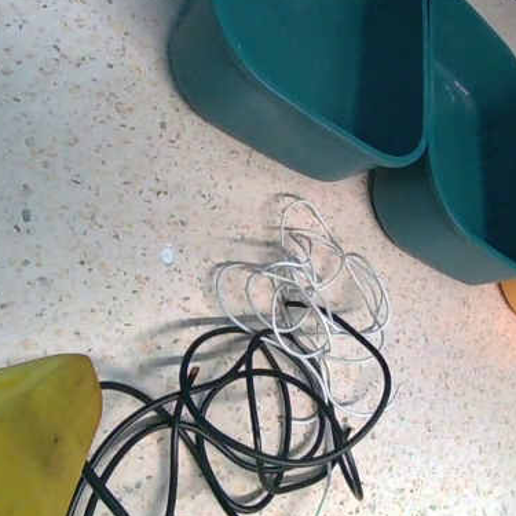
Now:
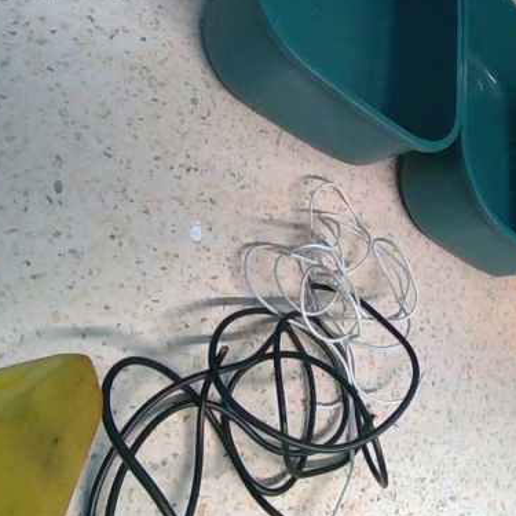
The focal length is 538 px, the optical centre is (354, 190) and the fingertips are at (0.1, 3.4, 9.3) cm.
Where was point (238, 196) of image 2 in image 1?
[209, 216]
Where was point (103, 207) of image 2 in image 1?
[73, 233]
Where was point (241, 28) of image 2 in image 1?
[206, 53]
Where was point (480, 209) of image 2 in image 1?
[450, 221]
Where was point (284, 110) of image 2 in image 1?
[253, 131]
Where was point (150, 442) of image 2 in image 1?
[124, 465]
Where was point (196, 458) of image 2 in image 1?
[170, 479]
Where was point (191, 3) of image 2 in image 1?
[159, 28]
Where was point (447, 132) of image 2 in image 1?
[414, 147]
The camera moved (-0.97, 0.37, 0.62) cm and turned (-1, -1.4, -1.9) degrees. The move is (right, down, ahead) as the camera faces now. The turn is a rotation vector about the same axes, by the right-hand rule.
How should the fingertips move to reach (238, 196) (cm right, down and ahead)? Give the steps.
Match in image 1: (209, 216)
Lens distortion: small
Corrected for the turn = (209, 216) rotated by (1, 1.4, 1.9) degrees = (222, 202)
Shift in x = 222 - 238 = -16 px
Pixels from centre = 222 - 354 = -132 px
Depth = (focal length × move right - pixels from centre × move ahead) / shift = (538 × (-0.97) - (-132) × 0.62) / (-16) = (-521.86 - (-81.84)) / (-16) = -440.02 / (-16) = 27.5 cm
Right of the camera = (x - centre x) × depth / focal length = (238 - 354) × 27.5 / 538 = -5.9 cm
Down from the camera = (y - centre y) × depth / focal length = (196 - 190) × 27.5 / 538 = 0.3 cm
Offset = (right, down, depth) - fingertips = (-5.9, 0.3, 27.5) - (0.1, 3.4, 9.3) = (-6.0, -3.1, 18.2) cm
Would the fingertips close on that exact spot? no
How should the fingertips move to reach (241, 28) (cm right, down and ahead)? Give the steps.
Match in image 1: (206, 53)
Lens distortion: small
Corrected for the turn = (206, 53) rotated by (1, 1.4, 1.9) degrees = (224, 39)
Shift in x = 224 - 241 = -17 px
Pixels from centre = 224 - 354 = -130 px
Depth = (focal length × move right - pixels from centre × move ahead) / shift = (538 × (-0.97) - (-130) × 0.62) / (-17) = (-521.86 - (-80.6)) / (-17) = -441.26 / (-17) = 26.0 cm
Right of the camera = (x - centre x) × depth / focal length = (241 - 354) × 26.0 / 538 = -5.5 cm
Down from the camera = (y - centre y) × depth / focal length = (28 - 190) × 26.0 / 538 = -7.8 cm
Offset = (right, down, depth) - fingertips = (-5.5, -7.8, 26.0) - (0.1, 3.4, 9.3) = (-5.6, -11.2, 16.7) cm
Would the fingertips close on that exact spot? no
